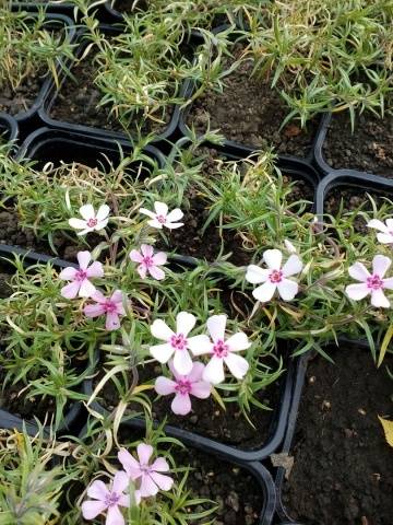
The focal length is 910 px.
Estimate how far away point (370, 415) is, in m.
0.356
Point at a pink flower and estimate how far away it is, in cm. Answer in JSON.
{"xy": [223, 351], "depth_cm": 30.1}
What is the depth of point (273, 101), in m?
0.448
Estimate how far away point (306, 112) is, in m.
0.423
